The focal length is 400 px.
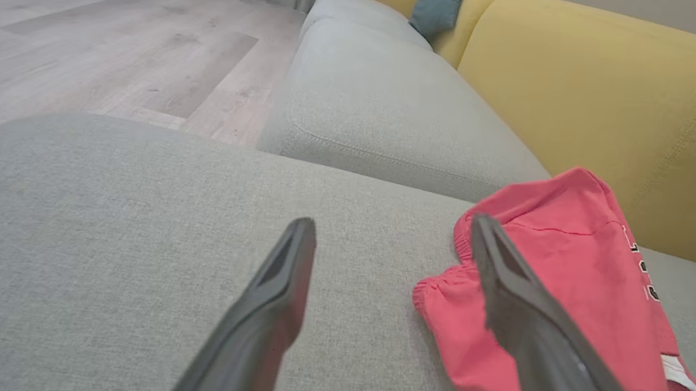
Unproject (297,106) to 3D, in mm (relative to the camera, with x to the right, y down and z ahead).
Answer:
(-84, -151, 685)

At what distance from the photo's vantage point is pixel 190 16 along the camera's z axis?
2268 millimetres

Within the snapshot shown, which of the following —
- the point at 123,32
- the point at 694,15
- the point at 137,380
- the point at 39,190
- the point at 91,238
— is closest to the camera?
the point at 137,380

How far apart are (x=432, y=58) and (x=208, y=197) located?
1.239 m

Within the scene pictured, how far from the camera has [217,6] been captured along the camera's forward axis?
268.7 centimetres

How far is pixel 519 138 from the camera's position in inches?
35.97

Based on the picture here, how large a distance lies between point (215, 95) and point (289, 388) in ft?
4.571

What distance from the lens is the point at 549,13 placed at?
1.064 m

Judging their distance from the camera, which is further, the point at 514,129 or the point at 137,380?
the point at 514,129

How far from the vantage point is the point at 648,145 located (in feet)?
2.018

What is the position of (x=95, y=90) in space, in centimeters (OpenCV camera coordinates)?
(-74.1, -30.9, 123.6)

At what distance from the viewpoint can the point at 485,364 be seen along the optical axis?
21.9 cm

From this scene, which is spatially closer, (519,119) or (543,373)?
(543,373)

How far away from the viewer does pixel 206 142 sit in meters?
0.459

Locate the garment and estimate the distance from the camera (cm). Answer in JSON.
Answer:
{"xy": [570, 291], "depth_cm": 25.5}

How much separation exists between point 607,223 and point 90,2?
2.366 meters

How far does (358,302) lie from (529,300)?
0.216 metres

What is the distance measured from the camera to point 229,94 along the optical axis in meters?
1.514
